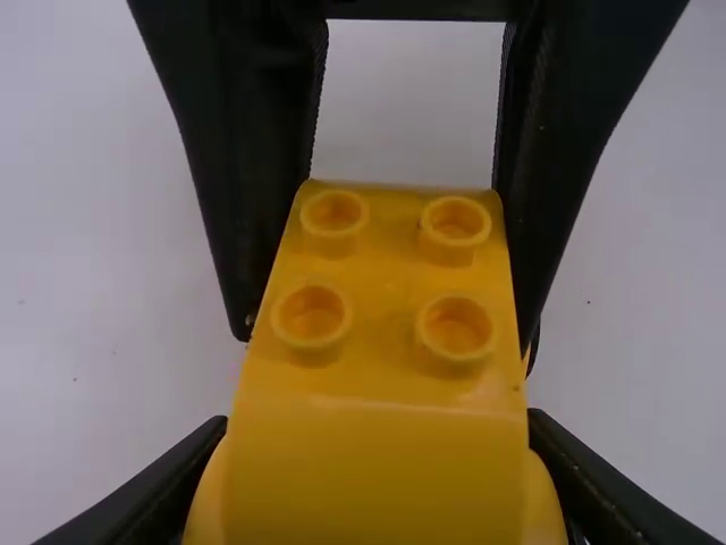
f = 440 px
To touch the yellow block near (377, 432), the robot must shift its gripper 0.0 inches right, 1.2 inches up and 1.1 inches back.
